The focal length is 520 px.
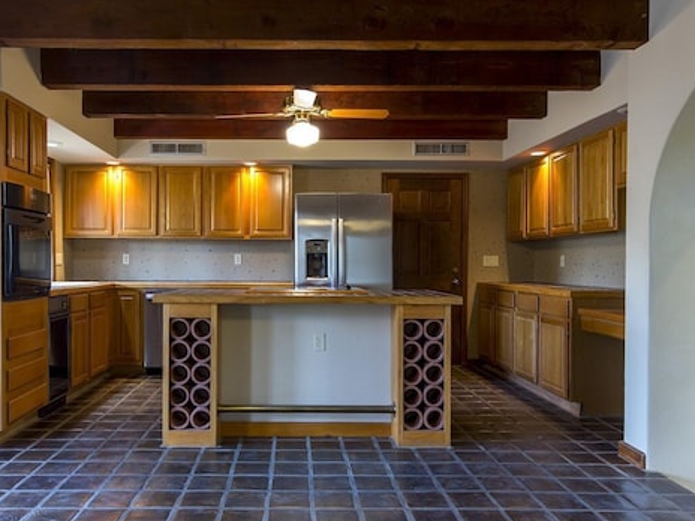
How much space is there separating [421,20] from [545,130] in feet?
6.90

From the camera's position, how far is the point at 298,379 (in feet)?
10.9

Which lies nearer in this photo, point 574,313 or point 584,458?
point 584,458

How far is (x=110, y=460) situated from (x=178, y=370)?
0.61 metres

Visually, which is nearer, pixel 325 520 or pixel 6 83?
pixel 325 520

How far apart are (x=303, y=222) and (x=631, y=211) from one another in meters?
2.97

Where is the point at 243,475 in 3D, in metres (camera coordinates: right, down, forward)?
(-0.54, 1.11, 2.68)

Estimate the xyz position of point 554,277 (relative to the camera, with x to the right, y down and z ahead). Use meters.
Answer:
(2.09, 0.17, 5.41)

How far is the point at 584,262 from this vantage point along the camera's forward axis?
484cm

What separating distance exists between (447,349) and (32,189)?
288 cm

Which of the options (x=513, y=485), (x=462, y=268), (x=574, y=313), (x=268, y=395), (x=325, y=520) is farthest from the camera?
(x=462, y=268)

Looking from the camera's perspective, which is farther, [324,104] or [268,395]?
[324,104]

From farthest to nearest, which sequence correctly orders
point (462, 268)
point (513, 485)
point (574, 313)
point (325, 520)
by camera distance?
point (462, 268), point (574, 313), point (513, 485), point (325, 520)

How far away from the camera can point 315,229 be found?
5.20 m

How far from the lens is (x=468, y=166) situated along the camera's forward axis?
18.8 ft

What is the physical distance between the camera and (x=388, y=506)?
2370 millimetres

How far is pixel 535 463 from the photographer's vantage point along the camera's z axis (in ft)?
9.69

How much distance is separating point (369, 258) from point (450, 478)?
2.77 metres

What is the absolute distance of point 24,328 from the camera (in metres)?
3.26

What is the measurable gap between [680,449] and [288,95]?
11.4ft

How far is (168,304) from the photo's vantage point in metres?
3.10

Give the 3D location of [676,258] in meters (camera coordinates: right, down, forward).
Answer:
(1.72, -0.01, 2.85)

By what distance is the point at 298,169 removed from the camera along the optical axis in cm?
574
